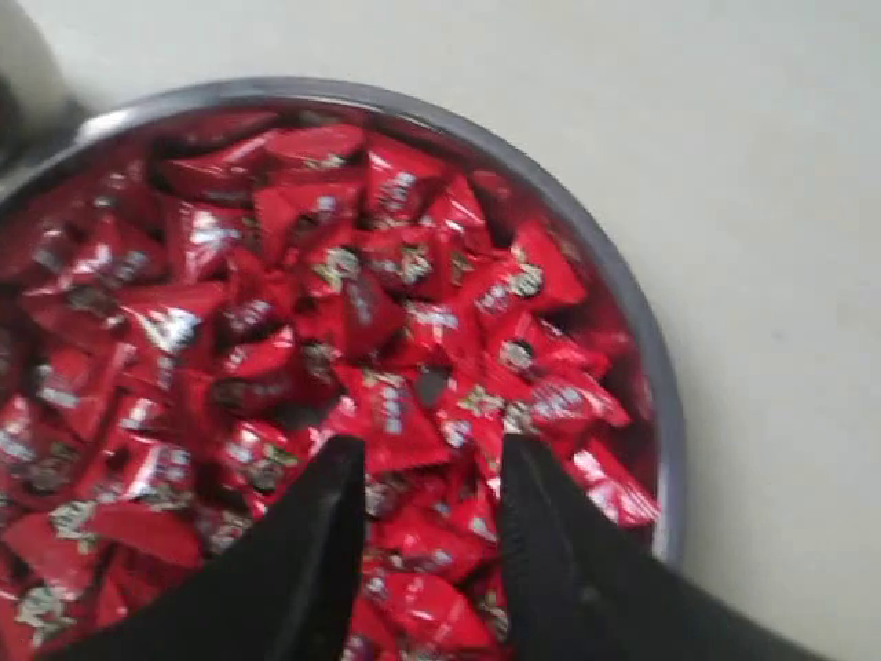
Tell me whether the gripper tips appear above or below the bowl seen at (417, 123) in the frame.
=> Below.
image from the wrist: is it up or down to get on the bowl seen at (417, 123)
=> Up.
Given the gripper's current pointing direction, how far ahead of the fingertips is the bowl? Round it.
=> 12 cm.
